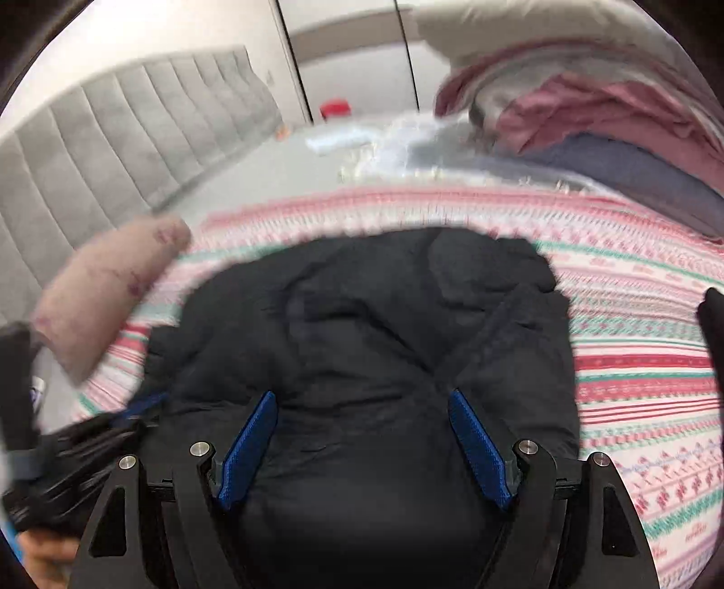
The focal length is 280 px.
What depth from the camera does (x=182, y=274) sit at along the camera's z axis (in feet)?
1.25

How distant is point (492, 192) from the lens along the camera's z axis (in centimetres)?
36.2

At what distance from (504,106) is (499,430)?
47.7 centimetres

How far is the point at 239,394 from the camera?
15.1 cm

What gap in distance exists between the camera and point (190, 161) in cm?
76.5

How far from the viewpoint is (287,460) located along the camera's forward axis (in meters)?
0.12

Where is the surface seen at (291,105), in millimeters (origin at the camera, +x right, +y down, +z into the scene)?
(-520, -1516, 1532)

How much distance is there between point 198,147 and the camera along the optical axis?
785mm

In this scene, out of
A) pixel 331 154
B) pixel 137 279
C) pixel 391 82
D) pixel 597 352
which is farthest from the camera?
pixel 391 82

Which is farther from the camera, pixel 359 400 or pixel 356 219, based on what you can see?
pixel 356 219

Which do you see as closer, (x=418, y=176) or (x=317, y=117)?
(x=418, y=176)

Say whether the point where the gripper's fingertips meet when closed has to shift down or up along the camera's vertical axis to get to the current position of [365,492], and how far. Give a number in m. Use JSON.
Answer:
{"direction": "down", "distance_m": 0.036}

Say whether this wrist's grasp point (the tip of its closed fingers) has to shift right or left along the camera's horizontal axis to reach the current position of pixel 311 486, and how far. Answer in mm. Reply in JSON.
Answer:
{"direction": "left", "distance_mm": 24}

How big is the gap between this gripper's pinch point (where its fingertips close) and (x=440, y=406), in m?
0.04

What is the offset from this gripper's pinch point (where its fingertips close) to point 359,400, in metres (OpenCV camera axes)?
(-0.004, 0.007, 0.008)

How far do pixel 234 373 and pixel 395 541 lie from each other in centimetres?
12.6

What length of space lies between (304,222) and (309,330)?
28.0 centimetres

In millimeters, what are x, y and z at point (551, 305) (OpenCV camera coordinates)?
(123, -7, 152)

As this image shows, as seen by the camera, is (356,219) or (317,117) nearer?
(356,219)

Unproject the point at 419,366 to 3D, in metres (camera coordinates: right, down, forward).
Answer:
(0.031, 0.028, 0.148)

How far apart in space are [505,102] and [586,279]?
0.32 metres

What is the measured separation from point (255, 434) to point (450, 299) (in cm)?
12.8

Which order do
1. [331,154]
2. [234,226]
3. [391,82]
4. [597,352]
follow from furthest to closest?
[391,82] > [331,154] > [234,226] > [597,352]

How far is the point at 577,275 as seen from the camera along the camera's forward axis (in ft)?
0.73

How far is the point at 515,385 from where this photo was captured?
0.12m

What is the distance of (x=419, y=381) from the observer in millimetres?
143

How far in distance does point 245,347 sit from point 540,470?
0.16 m
